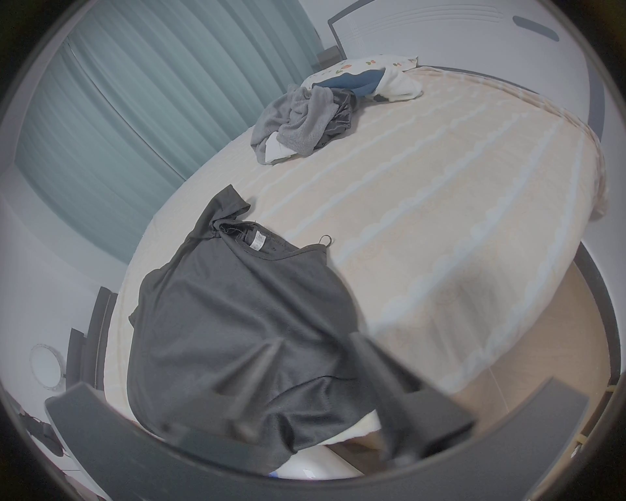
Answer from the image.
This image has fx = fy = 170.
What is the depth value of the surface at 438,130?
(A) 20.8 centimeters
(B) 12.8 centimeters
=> A
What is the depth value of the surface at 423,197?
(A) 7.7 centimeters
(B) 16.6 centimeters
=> B
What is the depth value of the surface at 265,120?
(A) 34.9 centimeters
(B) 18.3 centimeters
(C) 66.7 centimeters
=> A
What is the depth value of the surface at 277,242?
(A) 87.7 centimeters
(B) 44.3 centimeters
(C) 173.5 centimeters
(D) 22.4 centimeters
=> D
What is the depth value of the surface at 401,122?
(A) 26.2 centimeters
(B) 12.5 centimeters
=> A
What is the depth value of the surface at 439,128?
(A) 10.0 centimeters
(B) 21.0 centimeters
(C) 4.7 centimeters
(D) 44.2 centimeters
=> B
